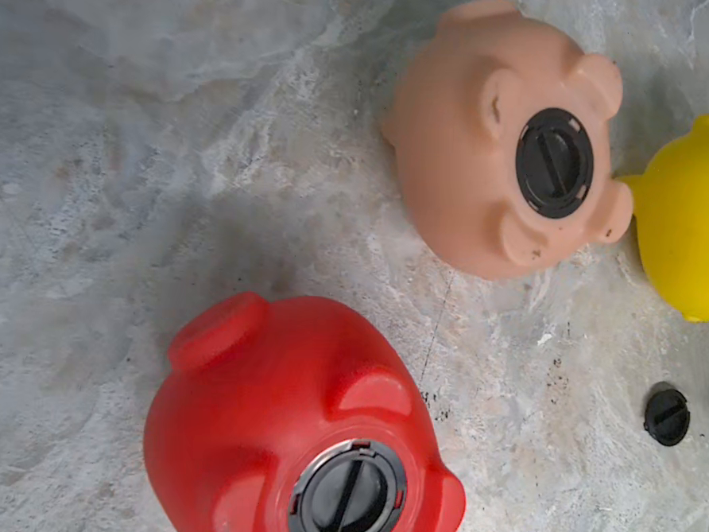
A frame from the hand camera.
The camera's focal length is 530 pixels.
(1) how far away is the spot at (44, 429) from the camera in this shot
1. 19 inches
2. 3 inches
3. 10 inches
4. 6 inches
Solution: 3.
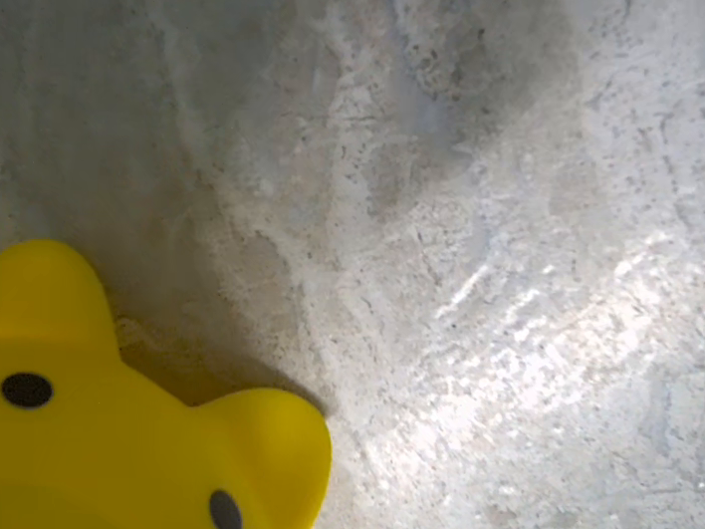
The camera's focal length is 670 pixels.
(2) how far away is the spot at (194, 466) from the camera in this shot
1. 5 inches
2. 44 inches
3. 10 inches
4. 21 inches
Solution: 1.
